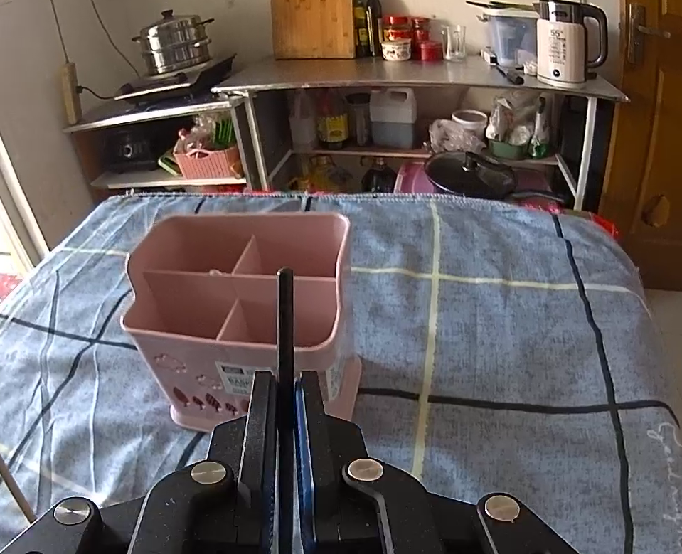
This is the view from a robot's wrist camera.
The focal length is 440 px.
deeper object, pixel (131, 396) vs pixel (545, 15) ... pixel (545, 15)
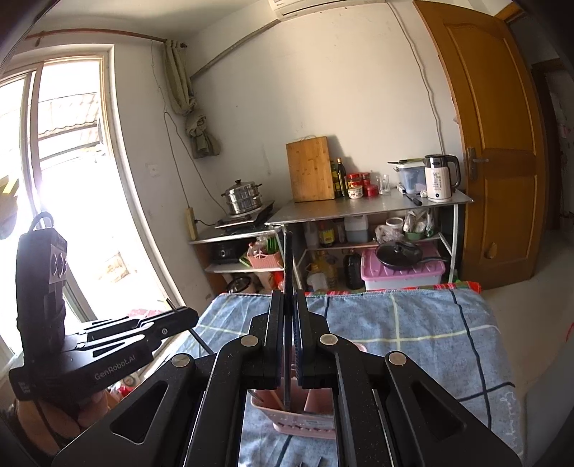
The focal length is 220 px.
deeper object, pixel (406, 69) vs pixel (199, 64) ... pixel (199, 64)
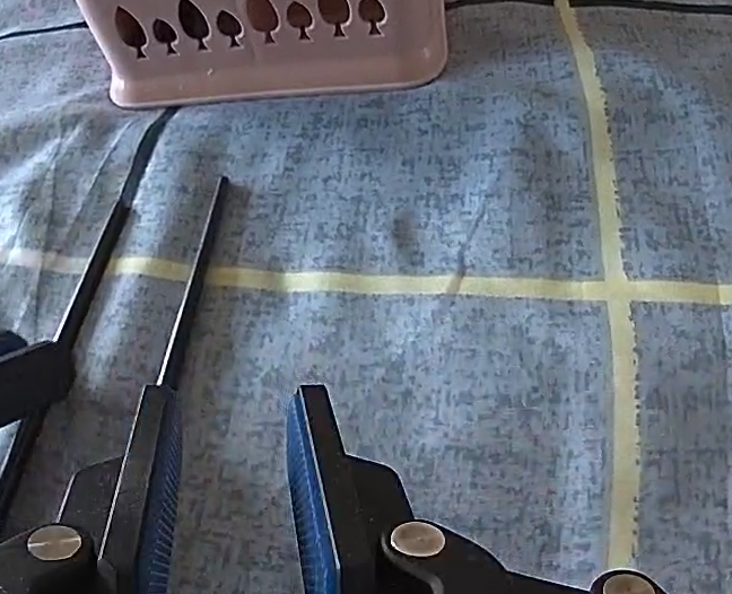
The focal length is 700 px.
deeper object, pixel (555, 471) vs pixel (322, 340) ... pixel (322, 340)
